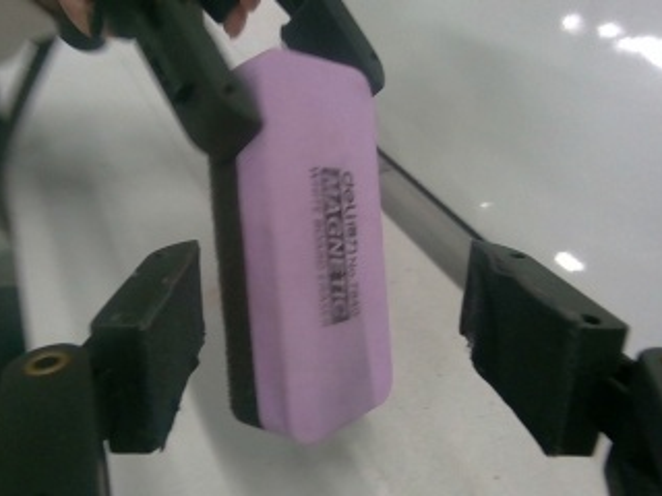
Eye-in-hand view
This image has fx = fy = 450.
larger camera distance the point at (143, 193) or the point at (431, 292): The point at (143, 193).
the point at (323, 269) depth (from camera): 13 centimetres.
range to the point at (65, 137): 30 centimetres.
